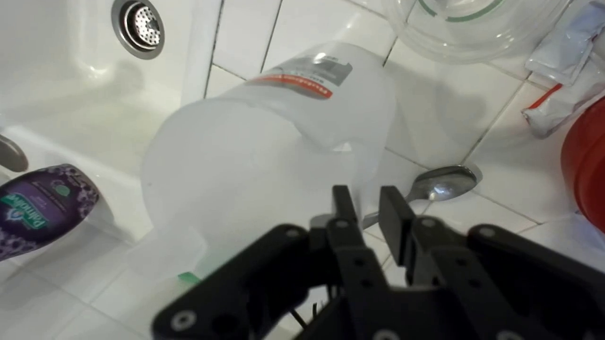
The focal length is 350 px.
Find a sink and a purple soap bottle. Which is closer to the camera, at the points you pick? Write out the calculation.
Sink: pixel (95, 104), depth ≈ 65.3 cm
Purple soap bottle: pixel (43, 208), depth ≈ 47.7 cm
Compare the depths: 47.7 < 65.3
Closer: purple soap bottle
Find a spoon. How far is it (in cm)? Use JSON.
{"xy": [445, 182], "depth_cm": 33.2}
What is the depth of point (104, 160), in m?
0.550
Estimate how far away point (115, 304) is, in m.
0.508
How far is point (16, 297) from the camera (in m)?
0.473
